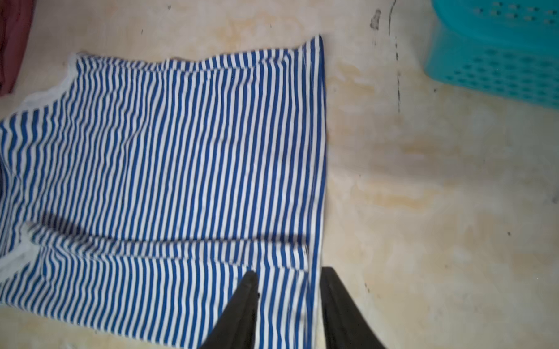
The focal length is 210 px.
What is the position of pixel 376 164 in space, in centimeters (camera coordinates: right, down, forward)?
(10.2, -1.0, 21.5)

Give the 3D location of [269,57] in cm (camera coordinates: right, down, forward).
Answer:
(-1.2, -13.1, 24.8)

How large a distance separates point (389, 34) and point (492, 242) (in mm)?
221

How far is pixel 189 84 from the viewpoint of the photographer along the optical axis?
0.266 meters

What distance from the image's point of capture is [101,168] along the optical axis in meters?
0.277

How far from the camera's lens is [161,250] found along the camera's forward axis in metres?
0.249

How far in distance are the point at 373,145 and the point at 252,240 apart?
162 millimetres

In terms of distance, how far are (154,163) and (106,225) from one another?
0.316ft

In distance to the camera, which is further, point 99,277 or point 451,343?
point 99,277

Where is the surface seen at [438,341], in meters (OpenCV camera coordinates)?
(0.147, 0.144, 0.190)

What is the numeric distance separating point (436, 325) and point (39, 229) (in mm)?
472

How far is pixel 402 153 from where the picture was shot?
8.29 inches

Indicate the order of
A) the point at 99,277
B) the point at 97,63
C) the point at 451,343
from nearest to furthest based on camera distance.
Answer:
the point at 451,343
the point at 99,277
the point at 97,63

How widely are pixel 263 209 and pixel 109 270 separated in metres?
0.206

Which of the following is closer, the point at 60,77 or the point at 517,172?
the point at 517,172

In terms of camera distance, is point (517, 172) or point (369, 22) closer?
point (517, 172)

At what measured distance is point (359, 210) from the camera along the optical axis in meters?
0.214

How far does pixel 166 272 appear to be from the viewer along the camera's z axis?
0.246 meters

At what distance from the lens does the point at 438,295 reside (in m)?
0.193

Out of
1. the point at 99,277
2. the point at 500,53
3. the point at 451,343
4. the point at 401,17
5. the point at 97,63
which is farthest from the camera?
the point at 97,63

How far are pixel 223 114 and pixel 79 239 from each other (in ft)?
0.779

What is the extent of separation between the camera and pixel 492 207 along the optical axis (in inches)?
7.52

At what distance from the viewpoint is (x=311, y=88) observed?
9.25 inches
